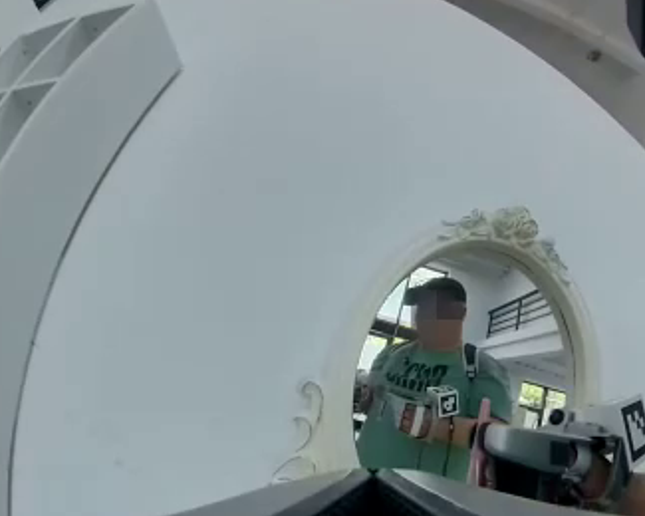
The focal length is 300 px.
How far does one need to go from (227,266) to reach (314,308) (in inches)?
7.61

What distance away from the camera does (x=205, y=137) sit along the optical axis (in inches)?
28.91

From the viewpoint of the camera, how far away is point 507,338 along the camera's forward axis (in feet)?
1.707

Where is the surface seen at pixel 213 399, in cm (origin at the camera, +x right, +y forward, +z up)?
(-20.3, 49.3, -24.4)

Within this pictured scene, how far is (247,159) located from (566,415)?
0.734 m

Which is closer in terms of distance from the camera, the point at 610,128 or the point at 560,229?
the point at 560,229

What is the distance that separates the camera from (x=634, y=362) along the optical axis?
1.398 ft

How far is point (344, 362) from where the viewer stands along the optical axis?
471 millimetres

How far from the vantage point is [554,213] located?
1.905 ft

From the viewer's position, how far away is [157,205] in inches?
26.46

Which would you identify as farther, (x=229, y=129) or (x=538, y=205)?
(x=229, y=129)

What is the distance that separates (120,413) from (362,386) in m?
0.486

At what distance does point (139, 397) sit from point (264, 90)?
774 millimetres

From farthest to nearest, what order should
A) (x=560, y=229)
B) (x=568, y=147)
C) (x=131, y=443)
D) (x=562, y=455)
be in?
(x=568, y=147) → (x=560, y=229) → (x=131, y=443) → (x=562, y=455)

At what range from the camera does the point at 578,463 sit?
0.468 feet

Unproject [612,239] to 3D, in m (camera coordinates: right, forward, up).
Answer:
(0.718, 0.554, 0.087)

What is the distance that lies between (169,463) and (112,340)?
0.902 ft

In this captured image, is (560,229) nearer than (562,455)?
No

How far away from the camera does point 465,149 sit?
65.6cm

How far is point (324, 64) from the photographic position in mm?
810

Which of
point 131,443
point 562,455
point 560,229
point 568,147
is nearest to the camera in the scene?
point 562,455

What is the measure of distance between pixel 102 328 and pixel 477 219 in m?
0.798

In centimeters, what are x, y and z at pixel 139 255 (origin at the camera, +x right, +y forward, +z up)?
(-39.5, 62.8, 1.8)
